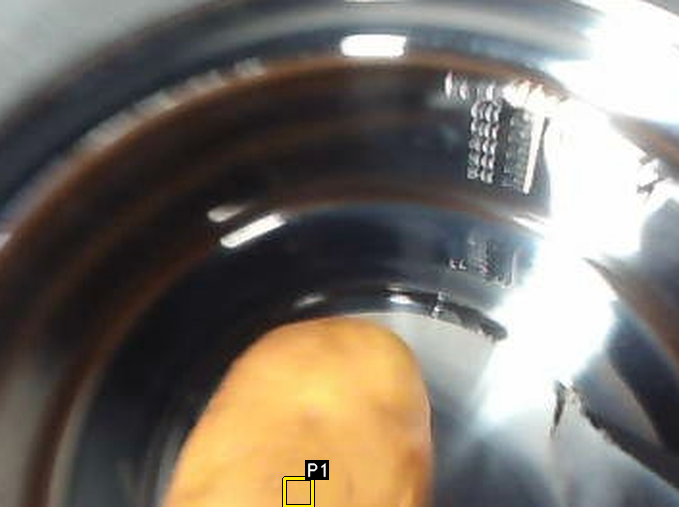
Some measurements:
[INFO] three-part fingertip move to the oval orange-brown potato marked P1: right: 0.4 inches, down: 1.9 inches and forward: 1.8 inches
